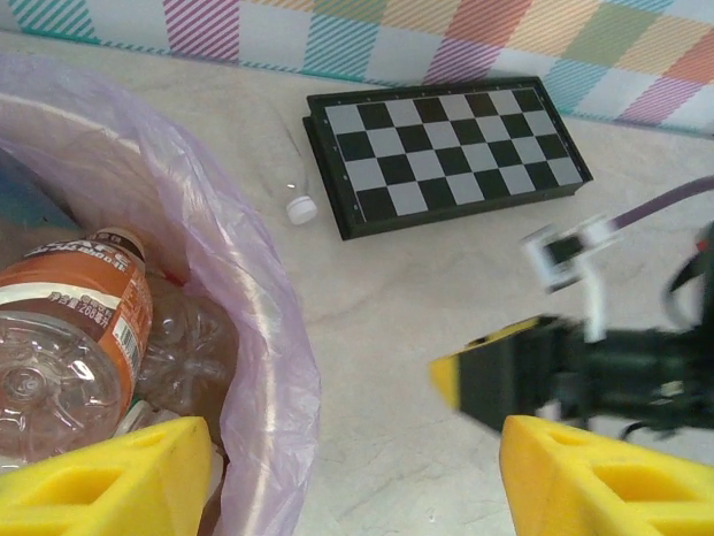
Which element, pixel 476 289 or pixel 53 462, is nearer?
pixel 53 462

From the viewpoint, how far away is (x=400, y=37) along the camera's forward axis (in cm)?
59.1

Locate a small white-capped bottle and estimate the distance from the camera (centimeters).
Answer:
[299, 204], 49.4 centimeters

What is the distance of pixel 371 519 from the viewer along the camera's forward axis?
42.7 centimetres

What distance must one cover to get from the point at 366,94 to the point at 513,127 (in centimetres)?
20.6

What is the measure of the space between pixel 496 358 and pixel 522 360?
0.048 feet

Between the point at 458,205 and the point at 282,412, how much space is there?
0.43 metres

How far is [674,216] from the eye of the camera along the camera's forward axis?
682 millimetres

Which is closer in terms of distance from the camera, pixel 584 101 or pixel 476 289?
pixel 476 289

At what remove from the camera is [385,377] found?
482mm

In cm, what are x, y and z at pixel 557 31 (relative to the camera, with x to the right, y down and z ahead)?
(26.4, -31.2, 59.5)

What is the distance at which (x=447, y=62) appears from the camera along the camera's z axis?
0.63 m

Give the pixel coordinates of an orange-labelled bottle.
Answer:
(77,332)

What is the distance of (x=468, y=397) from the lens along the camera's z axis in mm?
271

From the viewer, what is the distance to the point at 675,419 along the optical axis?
0.809 ft

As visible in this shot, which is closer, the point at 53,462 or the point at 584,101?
the point at 53,462

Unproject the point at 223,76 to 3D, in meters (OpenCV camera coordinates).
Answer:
(-0.173, -0.249, 0.583)

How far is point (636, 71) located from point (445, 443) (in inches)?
23.75

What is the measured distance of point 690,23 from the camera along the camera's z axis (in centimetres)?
59.5
